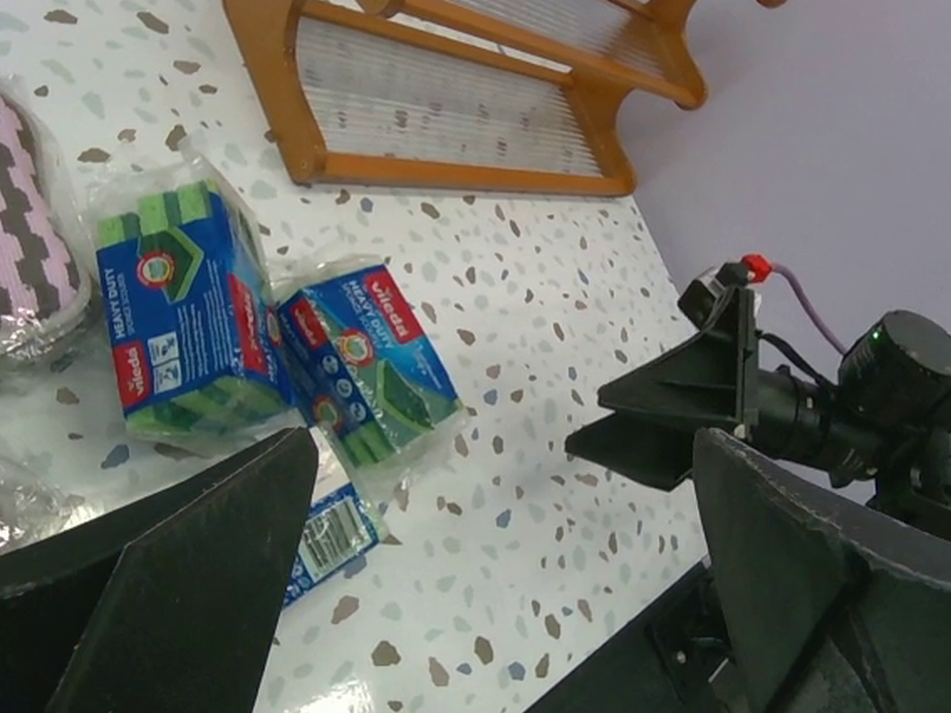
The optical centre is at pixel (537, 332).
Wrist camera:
Question: pos of the packs relative to cam, x right, y down, z forward, in cm
Answer: [-17.6, -0.6, 31.6]

